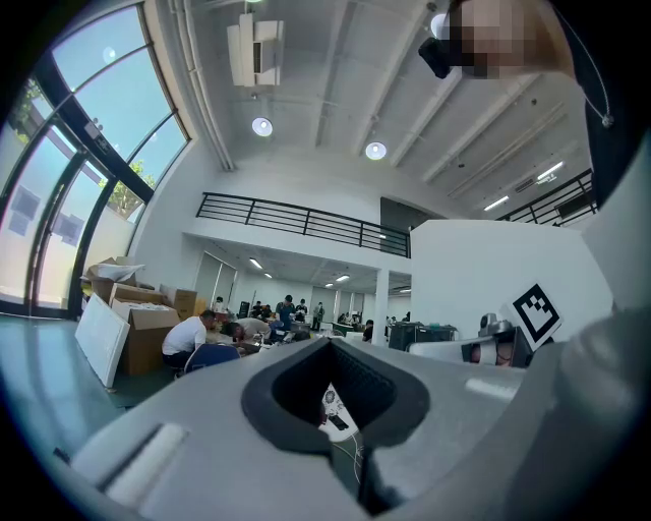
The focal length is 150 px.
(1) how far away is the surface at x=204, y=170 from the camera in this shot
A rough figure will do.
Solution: ~3.1 m
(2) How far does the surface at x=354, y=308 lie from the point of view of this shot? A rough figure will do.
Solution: ~7.8 m
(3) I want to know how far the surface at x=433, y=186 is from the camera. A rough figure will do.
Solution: ~4.9 m
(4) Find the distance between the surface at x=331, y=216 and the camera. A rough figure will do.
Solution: ~3.9 m
